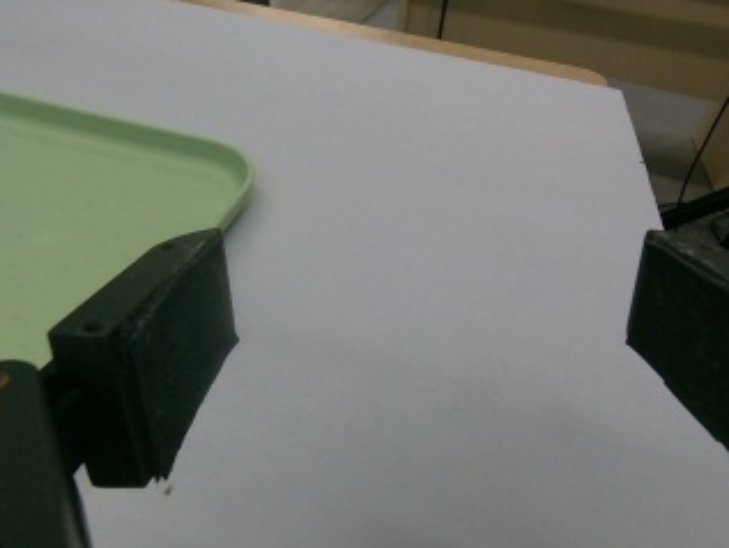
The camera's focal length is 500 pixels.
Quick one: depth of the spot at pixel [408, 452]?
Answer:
15 centimeters.
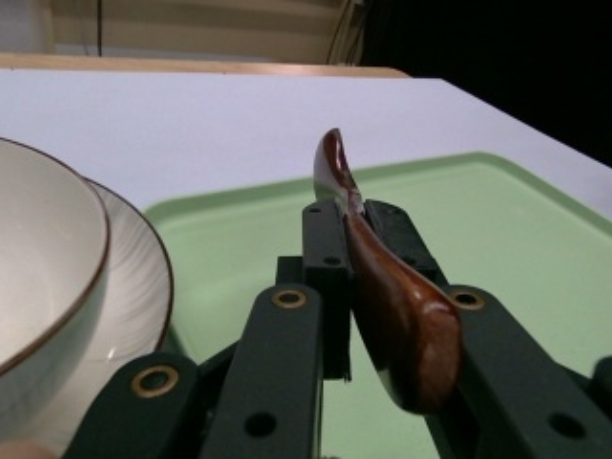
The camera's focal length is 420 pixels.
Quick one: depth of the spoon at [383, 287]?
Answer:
7 centimeters.
